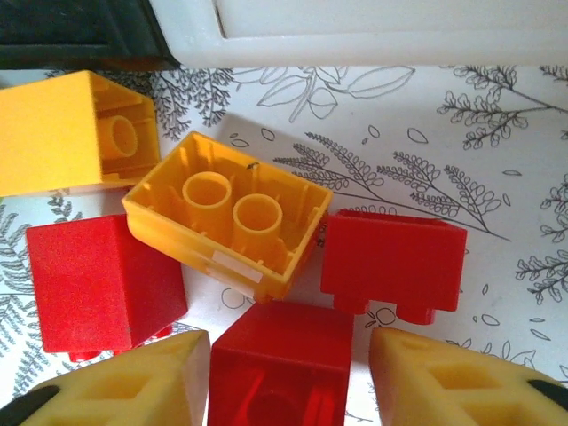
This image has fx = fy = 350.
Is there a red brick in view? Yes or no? Yes.
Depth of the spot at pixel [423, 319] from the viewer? 3.3 inches.
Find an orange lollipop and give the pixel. No orange lollipop in this image.
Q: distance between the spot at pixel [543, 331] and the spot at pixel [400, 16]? 3.8 inches.
